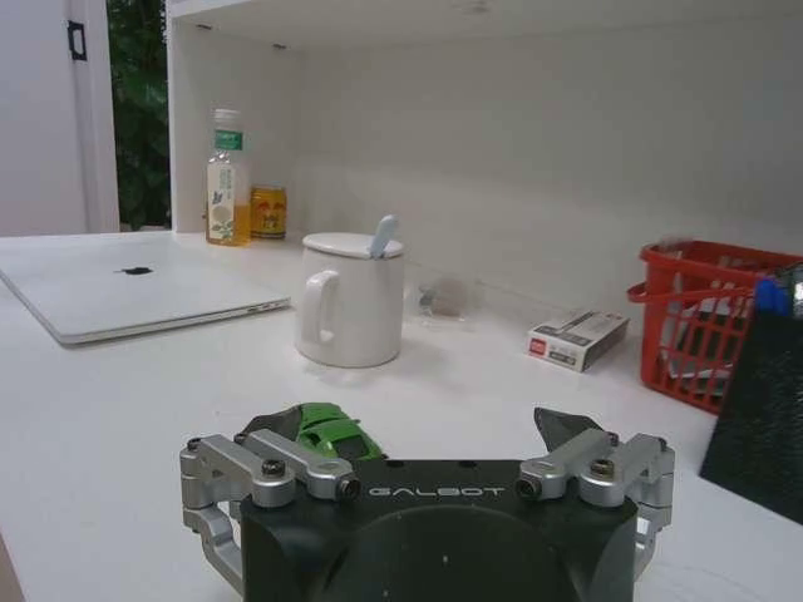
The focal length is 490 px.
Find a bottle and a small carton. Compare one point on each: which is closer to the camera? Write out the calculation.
Bottle: at (227, 181), depth ≈ 76.0 cm
Small carton: at (565, 345), depth ≈ 45.6 cm
Depths: 45.6 < 76.0
Answer: small carton
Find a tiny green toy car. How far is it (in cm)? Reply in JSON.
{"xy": [321, 427], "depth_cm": 26.7}
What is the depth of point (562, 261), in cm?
62.5
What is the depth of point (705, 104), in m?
0.492
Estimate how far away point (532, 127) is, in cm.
62.5
